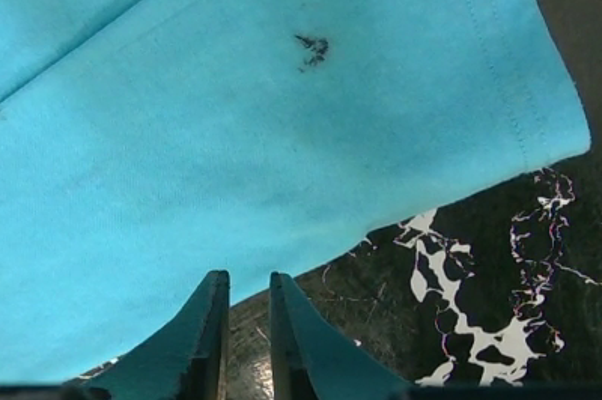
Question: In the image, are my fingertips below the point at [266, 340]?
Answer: no

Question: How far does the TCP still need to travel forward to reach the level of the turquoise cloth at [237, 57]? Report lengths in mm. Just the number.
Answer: 84

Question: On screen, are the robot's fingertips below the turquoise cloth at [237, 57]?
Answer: yes

